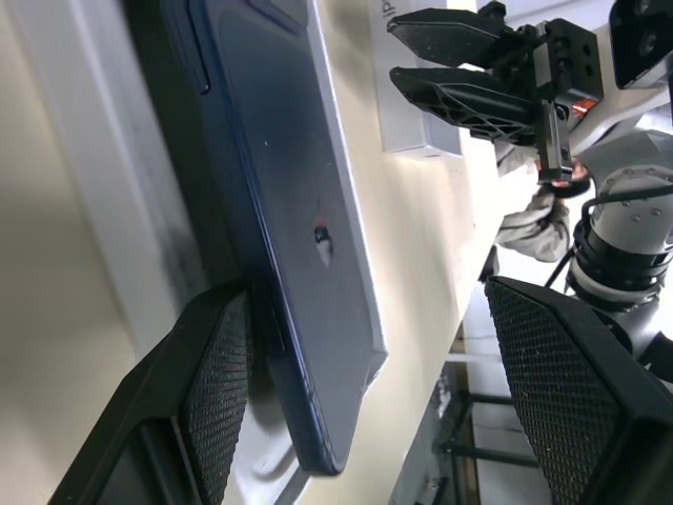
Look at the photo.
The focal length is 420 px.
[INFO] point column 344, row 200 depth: 7.2 inches.
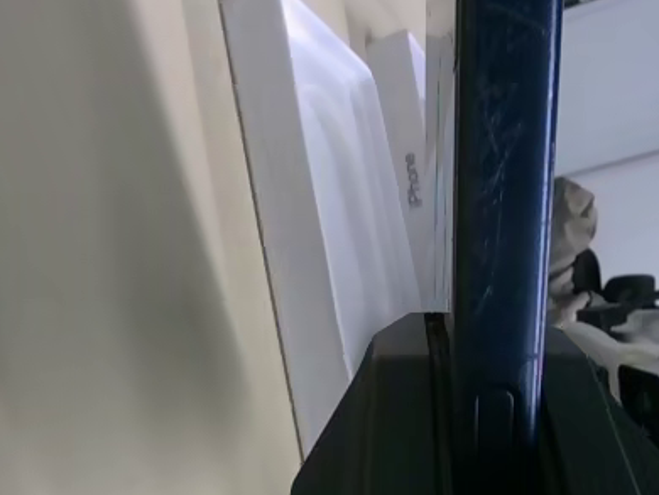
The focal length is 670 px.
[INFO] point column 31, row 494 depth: 4.8 inches.
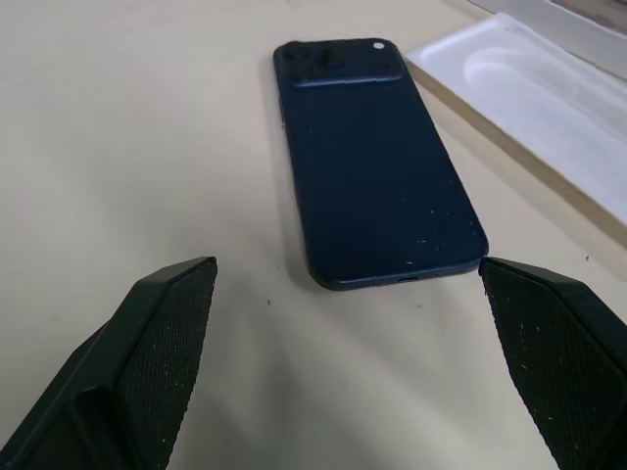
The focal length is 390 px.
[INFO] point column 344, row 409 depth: 4.8 inches.
